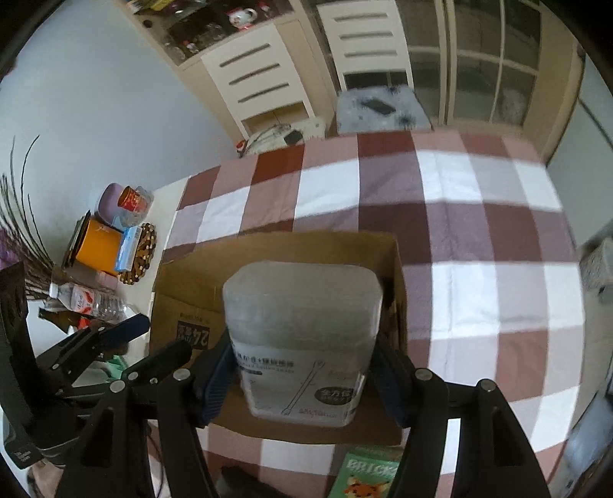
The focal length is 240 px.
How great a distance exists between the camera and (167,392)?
6.4 cm

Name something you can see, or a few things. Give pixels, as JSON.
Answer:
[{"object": "green pack", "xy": [368, 475]}]

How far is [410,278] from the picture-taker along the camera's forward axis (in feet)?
0.906

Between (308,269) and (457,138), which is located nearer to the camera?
(308,269)

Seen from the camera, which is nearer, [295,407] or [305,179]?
[295,407]

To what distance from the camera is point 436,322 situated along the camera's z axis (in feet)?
0.838

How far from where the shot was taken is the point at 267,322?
88 millimetres

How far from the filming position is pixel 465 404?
63 millimetres

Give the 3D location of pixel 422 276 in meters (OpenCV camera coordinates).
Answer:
(0.149, 0.026, 0.273)

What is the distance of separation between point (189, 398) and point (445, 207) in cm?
35.4

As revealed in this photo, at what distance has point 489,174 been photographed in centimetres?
29.3

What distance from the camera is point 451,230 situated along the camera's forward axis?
11.09 inches

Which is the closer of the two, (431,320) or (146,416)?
(146,416)

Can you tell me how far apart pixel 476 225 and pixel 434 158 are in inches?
4.99

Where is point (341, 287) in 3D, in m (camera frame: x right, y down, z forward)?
(0.014, 0.012, 0.091)

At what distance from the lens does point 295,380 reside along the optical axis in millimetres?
96

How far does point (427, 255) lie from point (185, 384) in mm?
296

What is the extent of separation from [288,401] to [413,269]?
0.236m
